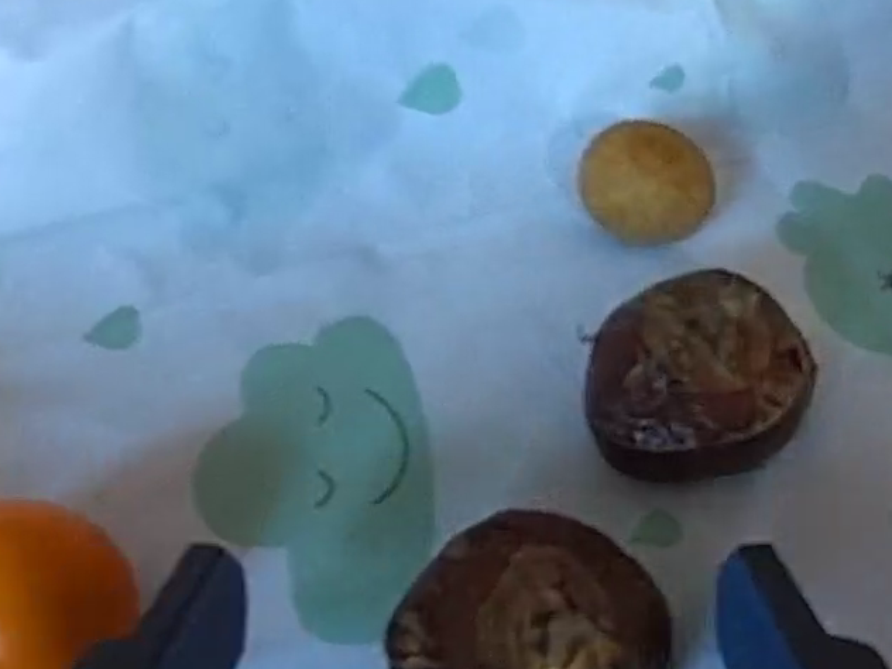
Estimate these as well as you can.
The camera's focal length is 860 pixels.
direction to move the dark brown dried fruit seen at <531, 642> to reach the orange seen at <30, 600>, left or right: left
In this photo, the way the orange seen at <30, 600> must go, left or right, to reach the small yellow round fruit seen at <647, 181> is right.
Pushing the dark brown dried fruit seen at <531, 642> to the small yellow round fruit seen at <647, 181> moves it, in depth from the camera, farther
